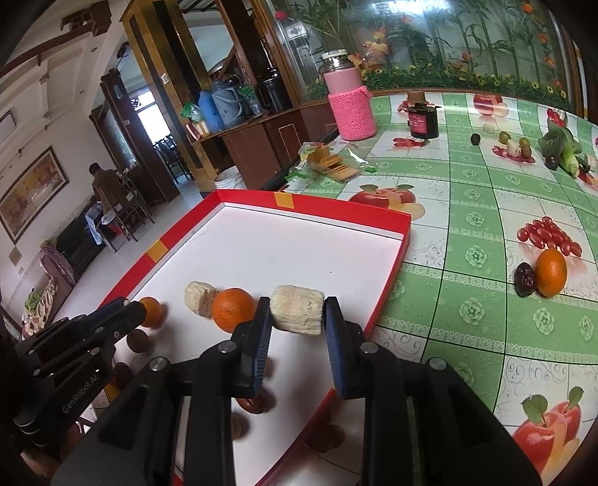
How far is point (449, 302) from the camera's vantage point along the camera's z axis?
0.426 feet

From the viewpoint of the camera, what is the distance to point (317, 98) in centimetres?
116.6

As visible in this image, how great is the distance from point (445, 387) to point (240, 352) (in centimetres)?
7.1

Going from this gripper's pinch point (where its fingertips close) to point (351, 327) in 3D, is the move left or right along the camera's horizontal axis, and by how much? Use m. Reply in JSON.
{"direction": "right", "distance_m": 0.022}

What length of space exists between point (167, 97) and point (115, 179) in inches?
60.46

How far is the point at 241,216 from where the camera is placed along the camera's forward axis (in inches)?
11.12

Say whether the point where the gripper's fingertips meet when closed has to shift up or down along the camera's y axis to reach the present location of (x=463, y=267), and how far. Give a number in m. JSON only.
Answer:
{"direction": "up", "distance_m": 0.020}

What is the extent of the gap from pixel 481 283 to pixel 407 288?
0.202 feet

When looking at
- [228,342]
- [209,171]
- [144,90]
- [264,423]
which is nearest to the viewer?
[228,342]

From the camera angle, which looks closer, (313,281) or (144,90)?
(313,281)

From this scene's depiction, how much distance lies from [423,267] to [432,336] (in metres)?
0.059

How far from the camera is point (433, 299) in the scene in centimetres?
13.7

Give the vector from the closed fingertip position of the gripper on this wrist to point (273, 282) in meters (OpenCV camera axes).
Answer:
(-0.021, -0.007, 0.059)

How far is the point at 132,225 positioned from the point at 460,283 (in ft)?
11.769

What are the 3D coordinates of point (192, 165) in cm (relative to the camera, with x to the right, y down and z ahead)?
(-103.1, -80.5, 201.0)

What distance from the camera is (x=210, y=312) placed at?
0.560 feet

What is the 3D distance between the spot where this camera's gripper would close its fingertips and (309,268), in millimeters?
62

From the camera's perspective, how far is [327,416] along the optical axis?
0.105 m

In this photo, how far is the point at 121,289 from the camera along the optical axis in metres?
0.216

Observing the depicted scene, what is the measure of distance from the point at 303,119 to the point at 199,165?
119.7 cm

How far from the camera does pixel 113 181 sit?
2219mm

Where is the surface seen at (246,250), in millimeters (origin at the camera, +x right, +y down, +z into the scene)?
(-51, 4, 231)

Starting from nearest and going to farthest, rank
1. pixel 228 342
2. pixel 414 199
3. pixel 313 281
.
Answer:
pixel 228 342 < pixel 313 281 < pixel 414 199

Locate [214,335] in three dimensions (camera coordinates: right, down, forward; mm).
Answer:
(-64, 70, 164)

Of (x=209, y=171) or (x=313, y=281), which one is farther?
(x=209, y=171)

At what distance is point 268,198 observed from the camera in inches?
10.05

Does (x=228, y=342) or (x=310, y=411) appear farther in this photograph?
(x=310, y=411)
